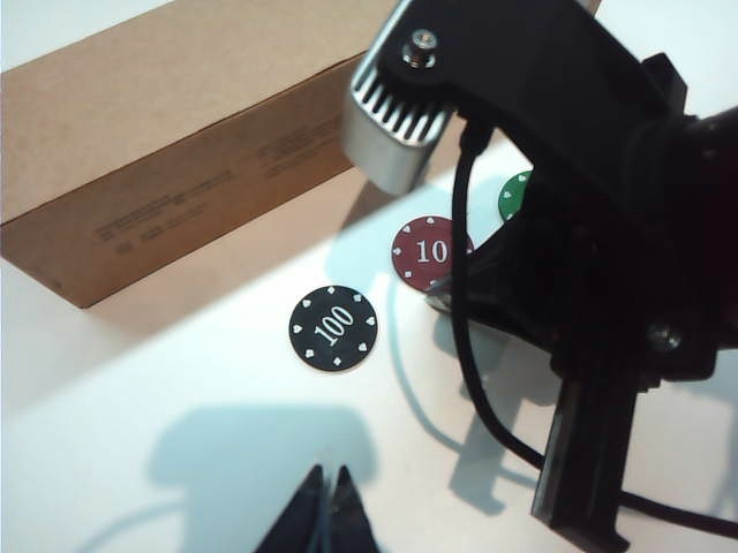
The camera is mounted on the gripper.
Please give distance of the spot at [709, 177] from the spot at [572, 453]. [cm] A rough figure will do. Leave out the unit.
7
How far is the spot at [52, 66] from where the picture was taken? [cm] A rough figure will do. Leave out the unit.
19
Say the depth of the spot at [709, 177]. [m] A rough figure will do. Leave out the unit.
0.11
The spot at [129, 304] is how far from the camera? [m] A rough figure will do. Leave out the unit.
0.23
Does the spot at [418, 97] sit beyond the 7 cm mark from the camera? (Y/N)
Y
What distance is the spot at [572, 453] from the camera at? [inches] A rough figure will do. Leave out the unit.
5
